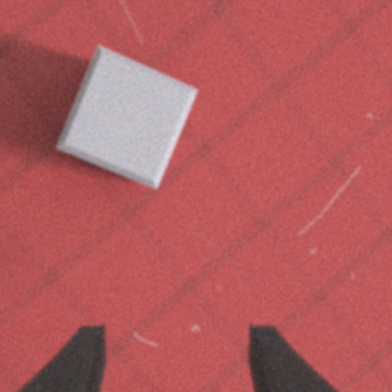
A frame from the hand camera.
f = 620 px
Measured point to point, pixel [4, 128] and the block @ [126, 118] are 3.6 centimeters apart.
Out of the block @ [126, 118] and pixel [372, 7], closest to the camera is the block @ [126, 118].
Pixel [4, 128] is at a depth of 14.7 centimeters.
